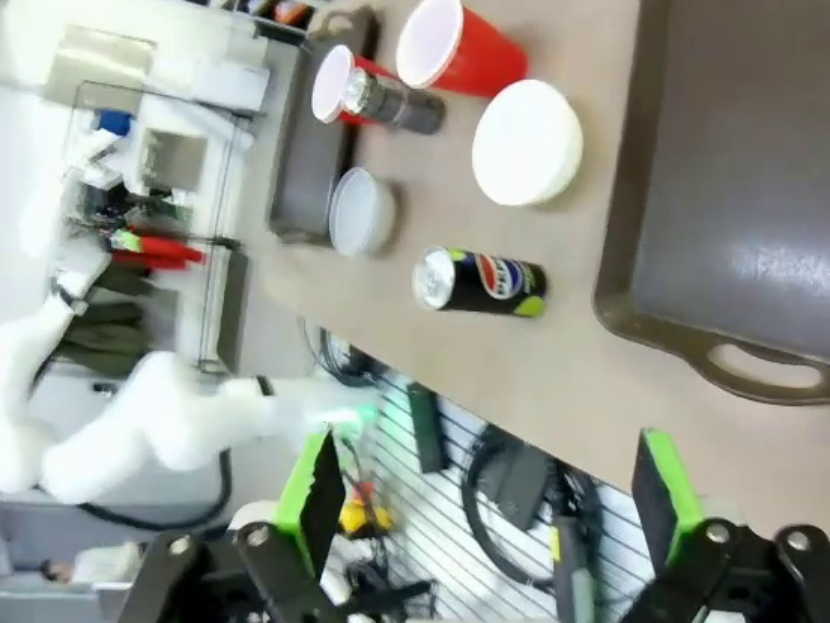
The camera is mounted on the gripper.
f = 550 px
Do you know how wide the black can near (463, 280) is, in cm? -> The black can near (463, 280): about 4.6 cm.
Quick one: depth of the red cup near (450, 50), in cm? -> It's 46.1 cm away.
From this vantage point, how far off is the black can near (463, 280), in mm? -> About 428 mm.
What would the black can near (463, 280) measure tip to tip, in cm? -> I'd say 12.2 cm.
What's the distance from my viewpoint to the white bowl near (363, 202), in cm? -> 69.0 cm from the camera.
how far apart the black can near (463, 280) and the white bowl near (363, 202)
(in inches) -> Around 12.4 in, point to point.
